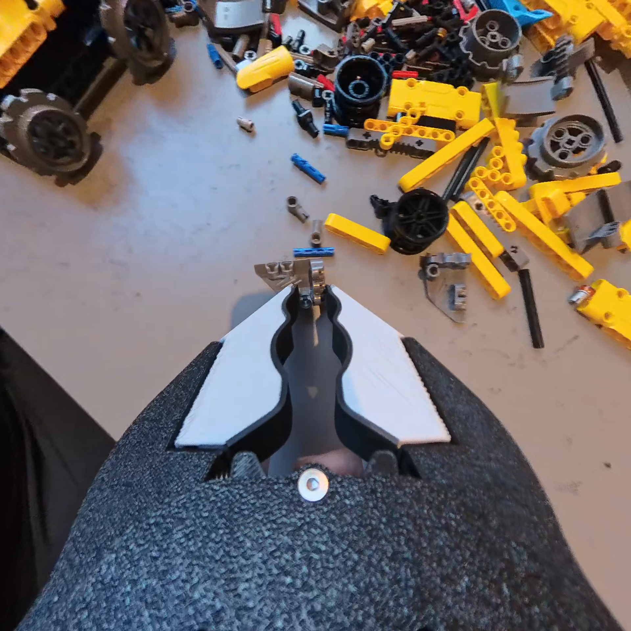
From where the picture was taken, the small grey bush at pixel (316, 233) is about 15 cm away.
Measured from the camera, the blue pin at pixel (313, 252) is 16 cm away.
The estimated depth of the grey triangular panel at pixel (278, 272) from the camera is 15 cm.
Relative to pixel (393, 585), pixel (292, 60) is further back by 13 cm.
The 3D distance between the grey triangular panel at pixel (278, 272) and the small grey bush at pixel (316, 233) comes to 3 cm.
